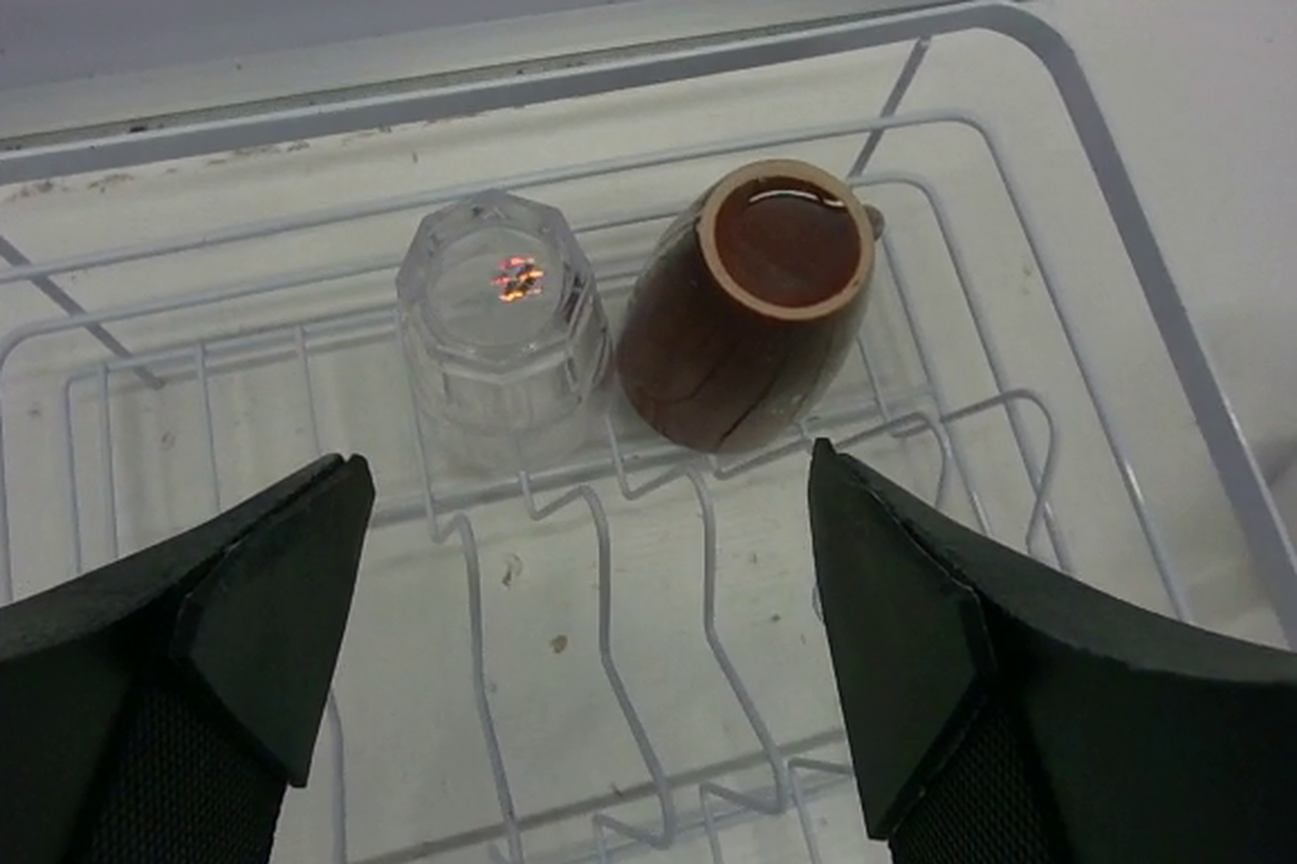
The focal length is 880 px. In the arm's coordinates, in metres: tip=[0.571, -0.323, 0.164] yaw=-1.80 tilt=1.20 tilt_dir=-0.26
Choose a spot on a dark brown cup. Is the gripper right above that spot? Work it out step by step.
Dark brown cup: at (739, 310)
Going straight down, the gripper lands at: (562, 602)
Offset right in the picture ≈ 0.036 m
Offset up in the picture ≈ 0.054 m
Picture right, in the arm's axes = (cos(yaw), sin(yaw)) = (cos(-1.80), sin(-1.80)) = (-0.227, -0.974)
Picture up, in the arm's axes = (-sin(yaw), cos(yaw)) = (0.974, -0.227)
Move = offset right · picture right + offset up · picture up = 0.036 · (-0.227, -0.974) + 0.054 · (0.974, -0.227) = (0.044, -0.047) m
Target = tip + move = (0.571, -0.323) + (0.044, -0.047) = (0.615, -0.370) m
Distance to move = √(0.044² + (-0.047)²) = 0.064 m
Lined up (within 0.02 m)? 0.064 ≥ 0.02, so no
